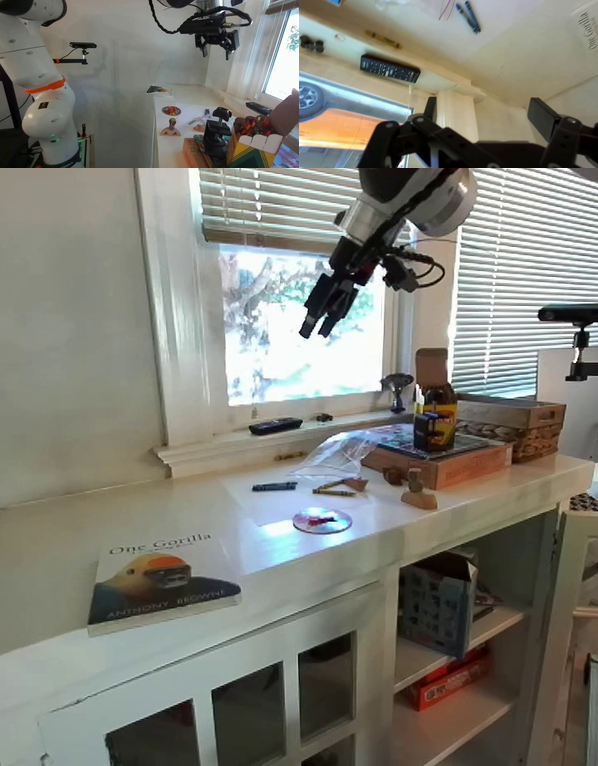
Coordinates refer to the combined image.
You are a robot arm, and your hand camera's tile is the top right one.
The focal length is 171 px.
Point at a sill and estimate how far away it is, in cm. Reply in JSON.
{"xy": [435, 80], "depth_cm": 46.2}
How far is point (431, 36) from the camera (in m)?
0.423
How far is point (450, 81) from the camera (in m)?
0.473
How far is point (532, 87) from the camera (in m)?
0.620
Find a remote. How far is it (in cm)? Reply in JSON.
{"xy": [389, 69], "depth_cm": 39.9}
